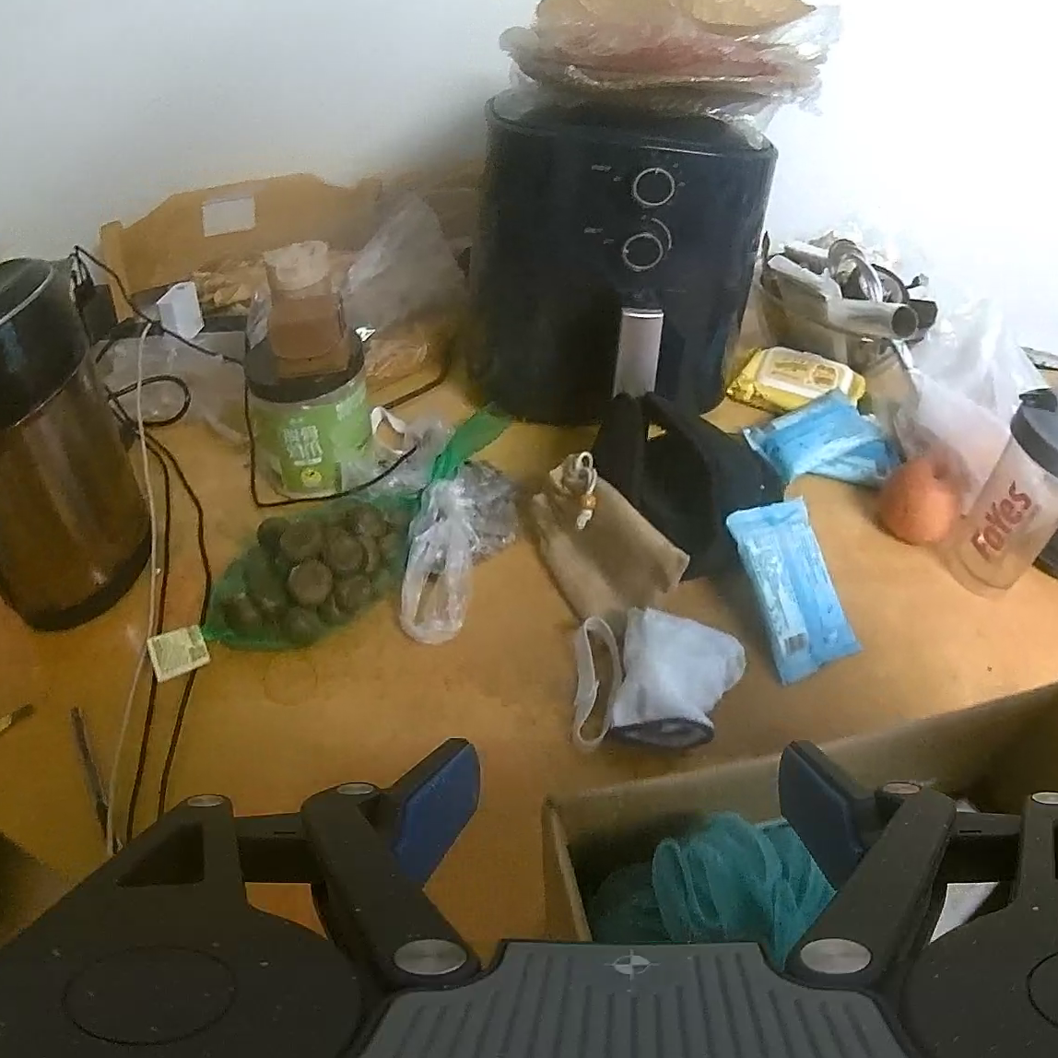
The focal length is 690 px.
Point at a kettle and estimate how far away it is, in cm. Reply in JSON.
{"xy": [85, 537], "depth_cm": 37.3}
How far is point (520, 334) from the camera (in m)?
0.522
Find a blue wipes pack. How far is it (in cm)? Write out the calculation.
Position in the image: (781, 558)
Edge pixels: (758, 507), (821, 666)
Span in pixels = sqrt((821 - 758)^2 + (666 - 507)^2) = 171 px
Real span: about 12.0 cm
Distance from the camera = focal length * real span / span in pixels = 690 * 12.0 / 171 = 48.4 cm
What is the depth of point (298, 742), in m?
0.375
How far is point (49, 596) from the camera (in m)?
0.367
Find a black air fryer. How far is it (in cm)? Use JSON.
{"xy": [617, 234], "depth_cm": 45.4}
